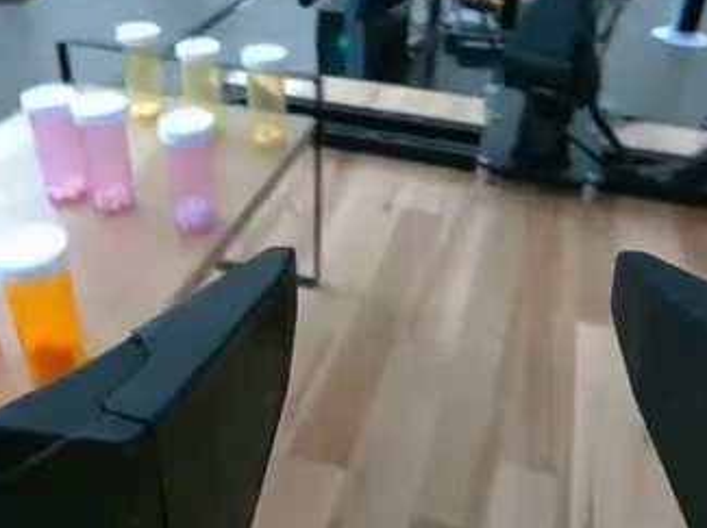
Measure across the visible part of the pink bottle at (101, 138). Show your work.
True span ≈ 6.6 cm
Endpoints: (98, 91), (108, 212)
Span in pixels = √((108 - 98)² + (212 - 91)²) = 121 px
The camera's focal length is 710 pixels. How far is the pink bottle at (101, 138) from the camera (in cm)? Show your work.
Depth = focal length × true span / span in pixels = 710 × 6.6 / 121 = 38.7 cm
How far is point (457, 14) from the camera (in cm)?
265.9
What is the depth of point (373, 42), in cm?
200.7
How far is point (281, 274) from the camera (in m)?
0.094
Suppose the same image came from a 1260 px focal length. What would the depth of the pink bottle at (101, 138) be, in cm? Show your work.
Depth = focal length × true span / span in pixels = 1260 × 6.6 / 121 = 68.7 cm
